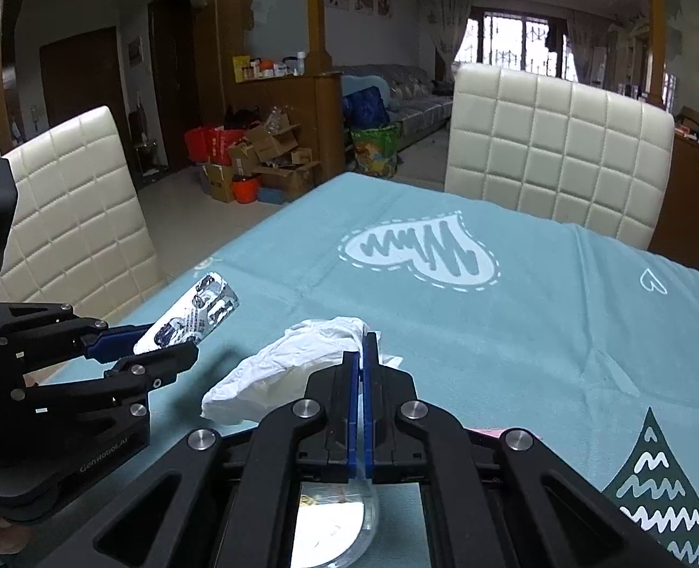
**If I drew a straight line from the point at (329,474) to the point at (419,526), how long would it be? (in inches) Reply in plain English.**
The straight-line distance between the point at (329,474) and the point at (419,526) is 4.8 in.

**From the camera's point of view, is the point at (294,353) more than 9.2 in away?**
no

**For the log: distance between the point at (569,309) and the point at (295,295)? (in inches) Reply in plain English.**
The Euclidean distance from the point at (569,309) to the point at (295,295) measures 10.0 in.

